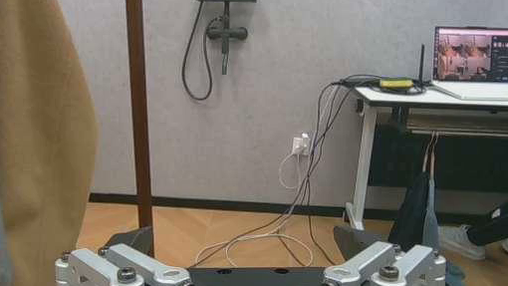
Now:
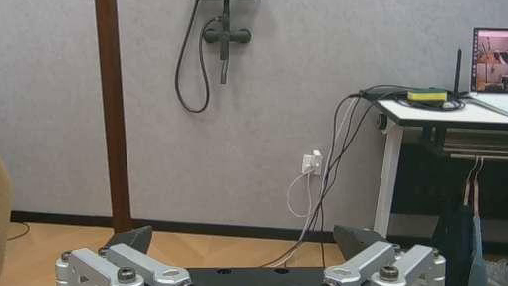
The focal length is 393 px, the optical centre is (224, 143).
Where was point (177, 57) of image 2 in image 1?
[184, 51]
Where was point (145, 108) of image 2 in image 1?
[155, 96]
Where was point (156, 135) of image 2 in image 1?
[165, 120]
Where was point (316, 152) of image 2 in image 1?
[304, 135]
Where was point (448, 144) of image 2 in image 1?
[411, 123]
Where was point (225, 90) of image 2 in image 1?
[225, 80]
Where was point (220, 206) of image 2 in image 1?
[221, 183]
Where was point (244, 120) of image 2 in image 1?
[242, 106]
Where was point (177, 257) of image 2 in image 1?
[183, 227]
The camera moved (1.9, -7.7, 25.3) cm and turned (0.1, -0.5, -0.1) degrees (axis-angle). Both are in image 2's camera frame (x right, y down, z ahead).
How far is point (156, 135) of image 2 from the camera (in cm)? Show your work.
In image 1: (165, 120)
Lens distortion: small
With the camera's turn undone = (165, 120) rotated by (-0.1, 0.5, 0.1) degrees = (169, 121)
Disparity in y = 121 - 135 = -14 px
Pixels from centre = 121 - 143 = -22 px
Depth = (focal length * move down - pixels from centre * move ahead) / disparity = (393 * (-7.7) - (-22) * 25.3) / (-14) = (-3026.1 - (-556.6)) / (-14) = -2469.5 / (-14) = 176.4 cm
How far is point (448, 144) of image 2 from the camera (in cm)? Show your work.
In image 1: (411, 123)
Lens distortion: small
With the camera's turn undone = (411, 123) rotated by (-0.1, 0.5, 0.1) degrees = (415, 124)
Disparity in x = 415 - 448 = -33 px
Pixels from centre = 415 - 224 = 191 px
Depth = (focal length * move right - pixels from centre * move ahead) / disparity = (393 * 1.9 - 191 * 25.3) / (-33) = (746.7 - 4832.3) / (-33) = -4085.6 / (-33) = 123.8 cm
